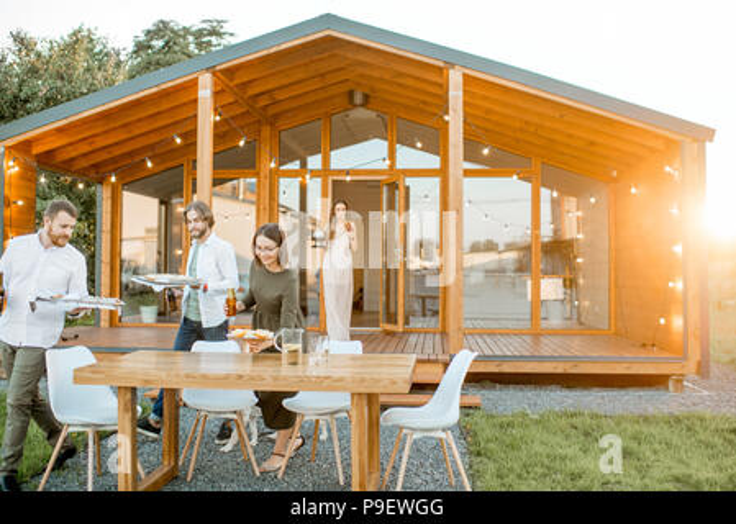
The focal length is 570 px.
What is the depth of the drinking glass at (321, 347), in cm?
286.5
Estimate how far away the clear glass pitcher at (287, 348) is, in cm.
274.0
